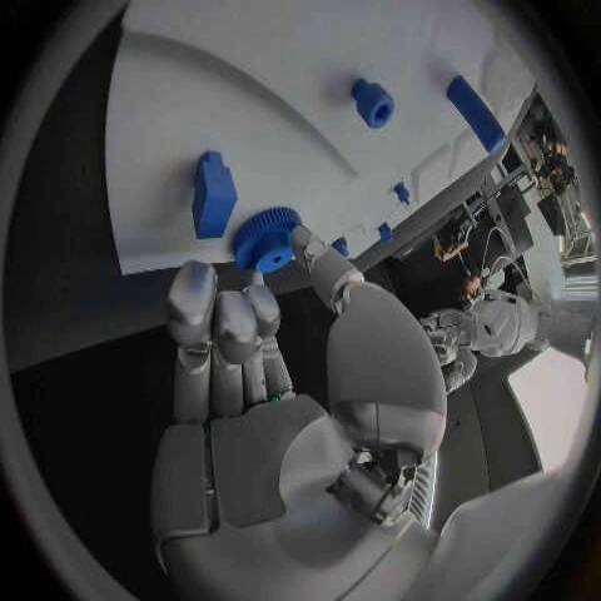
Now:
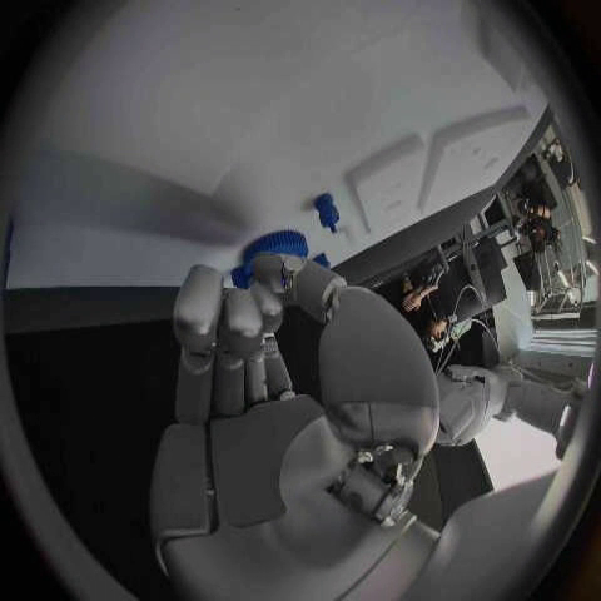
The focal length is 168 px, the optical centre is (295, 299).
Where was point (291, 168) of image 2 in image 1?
[390, 173]
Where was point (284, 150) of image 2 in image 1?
[391, 166]
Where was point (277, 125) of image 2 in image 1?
[393, 156]
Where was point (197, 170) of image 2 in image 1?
[356, 176]
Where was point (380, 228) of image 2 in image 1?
[422, 198]
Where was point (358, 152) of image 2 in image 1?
[419, 160]
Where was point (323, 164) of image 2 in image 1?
[403, 169]
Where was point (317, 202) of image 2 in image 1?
[395, 189]
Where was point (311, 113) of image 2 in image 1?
[406, 149]
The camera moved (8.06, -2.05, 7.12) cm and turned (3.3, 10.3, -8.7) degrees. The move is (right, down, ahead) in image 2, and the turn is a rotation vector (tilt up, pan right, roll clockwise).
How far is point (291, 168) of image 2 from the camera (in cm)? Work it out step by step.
Match in image 1: (390, 173)
Lens distortion: too large to triangulate
Estimated depth ≈ 7.7 cm
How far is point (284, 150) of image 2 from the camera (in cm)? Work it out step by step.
Match in image 1: (391, 166)
Lens distortion: too large to triangulate
Estimated depth ≈ 6.6 cm
